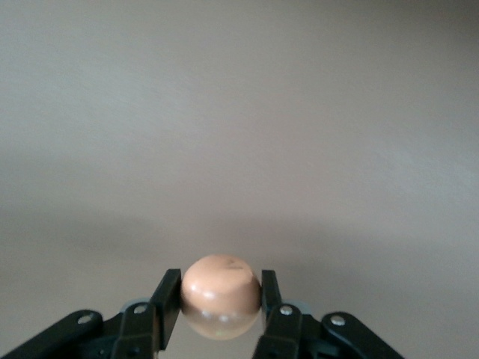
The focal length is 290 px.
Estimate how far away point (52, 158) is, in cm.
30.4
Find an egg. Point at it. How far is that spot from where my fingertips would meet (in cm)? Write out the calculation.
Where the fingertips would meet: at (222, 286), depth ≈ 16.4 cm
Egg: at (221, 295), depth ≈ 13.3 cm
Forward = object depth - fingertip depth = 13.3 - 16.4 = -3.1 cm
Right of the fingertips ≈ 0.2 cm
Down from the fingertips ≈ -0.7 cm
Straight-line distance = √(forward² + right² + down²) = √((-3.1)² + 0.2² + (-0.7)²) = 3.2 cm
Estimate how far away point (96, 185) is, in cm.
30.5
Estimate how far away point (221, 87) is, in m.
0.30
